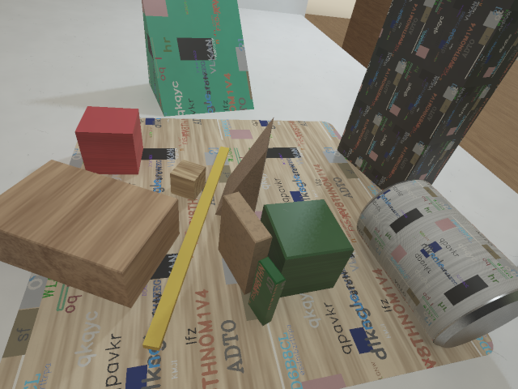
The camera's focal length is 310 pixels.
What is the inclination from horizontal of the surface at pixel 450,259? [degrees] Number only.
37
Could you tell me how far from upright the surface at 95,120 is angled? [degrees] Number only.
90
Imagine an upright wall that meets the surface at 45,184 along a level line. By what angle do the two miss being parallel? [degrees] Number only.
90
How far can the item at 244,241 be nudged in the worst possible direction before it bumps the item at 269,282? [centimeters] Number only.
0.7
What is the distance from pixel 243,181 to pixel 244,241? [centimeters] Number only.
6.9
